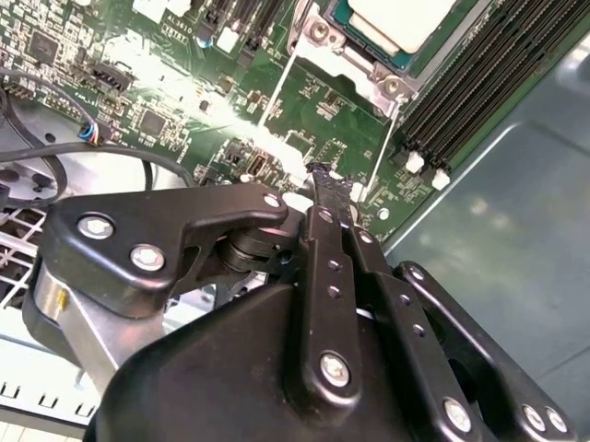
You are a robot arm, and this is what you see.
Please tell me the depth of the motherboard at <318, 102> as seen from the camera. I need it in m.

About 0.195m from the camera.

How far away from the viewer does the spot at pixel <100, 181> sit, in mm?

About 230mm from the camera.

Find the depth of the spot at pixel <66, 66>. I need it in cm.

Its depth is about 18.0cm.

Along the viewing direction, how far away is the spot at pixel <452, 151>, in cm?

I'd say 21.1cm.

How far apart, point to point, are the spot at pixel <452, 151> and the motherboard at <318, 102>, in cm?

About 8.3cm apart.

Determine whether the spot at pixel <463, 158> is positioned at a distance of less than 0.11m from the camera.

No.

